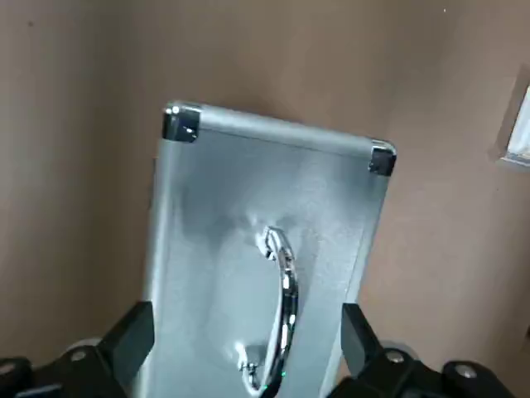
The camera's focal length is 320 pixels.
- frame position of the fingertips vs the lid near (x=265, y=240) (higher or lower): lower
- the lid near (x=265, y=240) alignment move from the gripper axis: right 0.7 cm, then up 2.1 cm
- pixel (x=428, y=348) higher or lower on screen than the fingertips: lower
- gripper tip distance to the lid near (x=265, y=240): 5.6 cm
